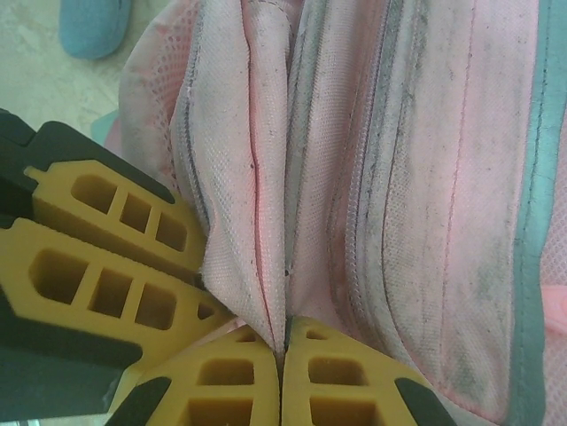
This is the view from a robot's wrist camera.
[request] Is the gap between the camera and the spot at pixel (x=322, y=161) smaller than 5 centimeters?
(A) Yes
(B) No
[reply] B
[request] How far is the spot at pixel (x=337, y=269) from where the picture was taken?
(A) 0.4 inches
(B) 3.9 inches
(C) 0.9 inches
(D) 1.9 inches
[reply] B
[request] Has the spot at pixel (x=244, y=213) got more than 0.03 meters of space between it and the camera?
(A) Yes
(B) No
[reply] A
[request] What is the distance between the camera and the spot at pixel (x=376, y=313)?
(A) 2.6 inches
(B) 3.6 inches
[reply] B
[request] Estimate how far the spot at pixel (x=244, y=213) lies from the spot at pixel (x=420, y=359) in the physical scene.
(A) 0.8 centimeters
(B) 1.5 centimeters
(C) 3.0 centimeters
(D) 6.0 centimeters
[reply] D
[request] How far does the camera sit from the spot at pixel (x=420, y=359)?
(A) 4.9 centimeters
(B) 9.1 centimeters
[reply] B
